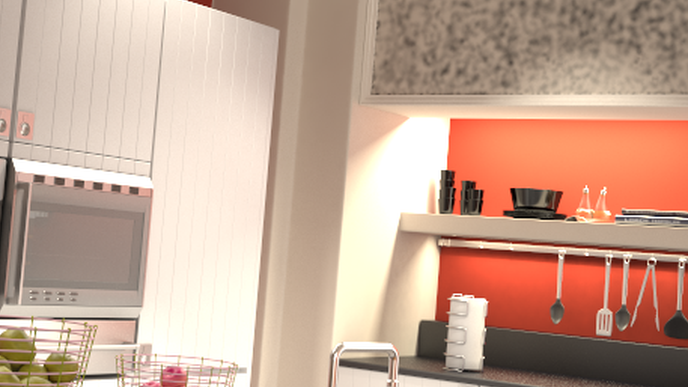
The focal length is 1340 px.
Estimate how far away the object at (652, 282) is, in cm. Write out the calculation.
Opposite edges: (653, 256), (658, 332)
True span ~ 31.5 cm
Span in the image = sqrt((658 - 653)**2 + (332 - 256)**2) = 76 px
Depth = focal length * true span / span in the image = 1340 * 31.5 / 76 = 555.4 cm
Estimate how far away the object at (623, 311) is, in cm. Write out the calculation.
Opposite edges: (624, 258), (623, 331)
True span ~ 30.7 cm
Span in the image = sqrt((624 - 623)**2 + (331 - 258)**2) = 73 px
Depth = focal length * true span / span in the image = 1340 * 30.7 / 73 = 563.5 cm
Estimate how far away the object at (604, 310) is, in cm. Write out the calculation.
Opposite edges: (604, 253), (603, 337)
True span ~ 36.0 cm
Span in the image = sqrt((604 - 603)**2 + (337 - 253)**2) = 84 px
Depth = focal length * true span / span in the image = 1340 * 36.0 / 84 = 574.3 cm
